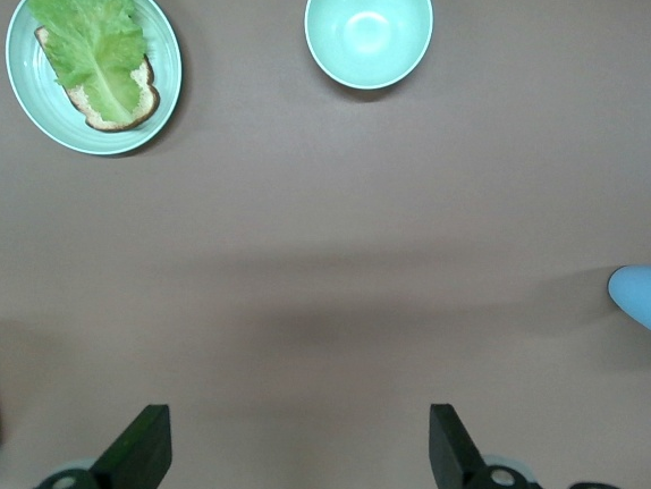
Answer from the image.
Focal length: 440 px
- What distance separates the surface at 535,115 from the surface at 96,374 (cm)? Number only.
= 66.0
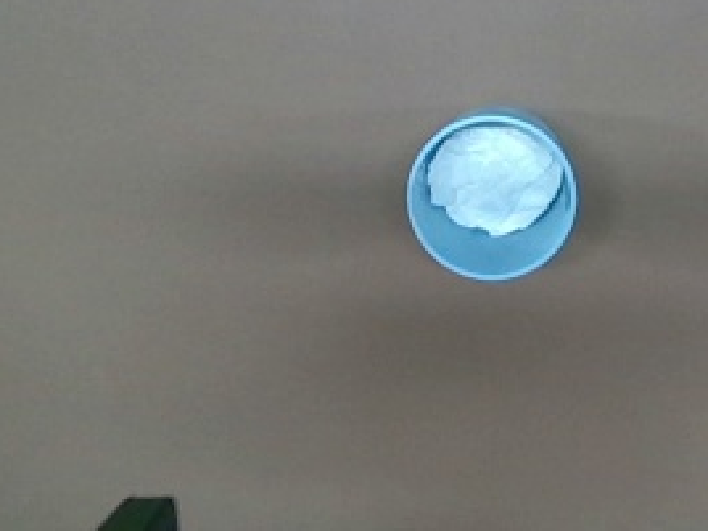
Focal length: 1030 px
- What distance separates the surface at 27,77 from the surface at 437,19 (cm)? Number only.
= 23.0
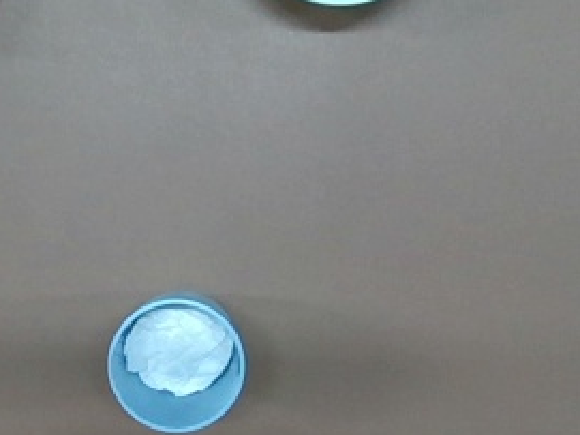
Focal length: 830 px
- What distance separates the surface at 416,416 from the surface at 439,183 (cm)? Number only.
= 16.4
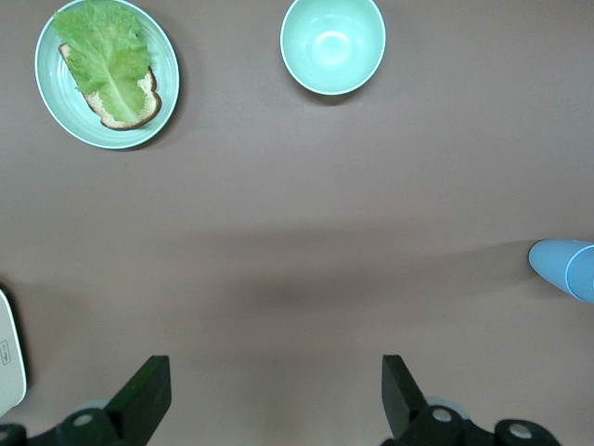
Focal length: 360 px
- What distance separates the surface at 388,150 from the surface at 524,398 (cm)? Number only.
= 49.0
